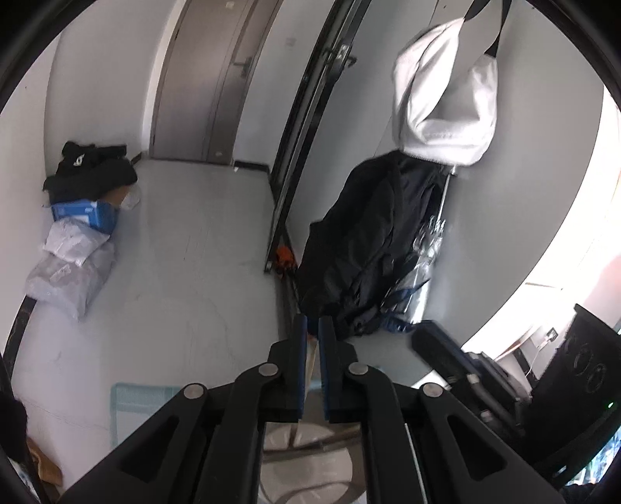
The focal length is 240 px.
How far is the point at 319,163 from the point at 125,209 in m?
1.15

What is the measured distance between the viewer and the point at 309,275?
579 millimetres

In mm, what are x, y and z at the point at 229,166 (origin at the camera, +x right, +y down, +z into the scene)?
(-760, -932, 2033)

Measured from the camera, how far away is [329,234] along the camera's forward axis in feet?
1.72

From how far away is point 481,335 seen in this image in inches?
12.51

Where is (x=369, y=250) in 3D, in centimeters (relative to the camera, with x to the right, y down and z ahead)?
(9.6, -2.5, 38.2)

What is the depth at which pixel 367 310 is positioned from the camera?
0.45 meters

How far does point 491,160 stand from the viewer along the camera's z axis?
0.939ft

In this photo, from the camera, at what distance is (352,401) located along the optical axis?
66 mm

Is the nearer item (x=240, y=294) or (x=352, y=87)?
(x=352, y=87)

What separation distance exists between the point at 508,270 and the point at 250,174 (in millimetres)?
2089

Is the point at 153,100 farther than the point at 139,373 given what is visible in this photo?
Yes

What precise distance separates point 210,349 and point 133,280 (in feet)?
1.50

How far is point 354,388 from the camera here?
0.233 feet

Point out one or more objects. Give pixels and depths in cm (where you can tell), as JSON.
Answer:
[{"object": "pale wooden stick", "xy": [311, 363]}, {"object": "black jacket", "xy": [369, 240], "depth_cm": 37.6}, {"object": "grey door", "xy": [210, 78], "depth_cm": 143.3}, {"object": "light blue mat", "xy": [144, 403], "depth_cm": 21.8}, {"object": "white bag", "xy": [446, 97]}, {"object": "round metal holder", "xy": [307, 465]}]

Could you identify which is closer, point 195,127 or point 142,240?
point 142,240

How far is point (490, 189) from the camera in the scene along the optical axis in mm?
297
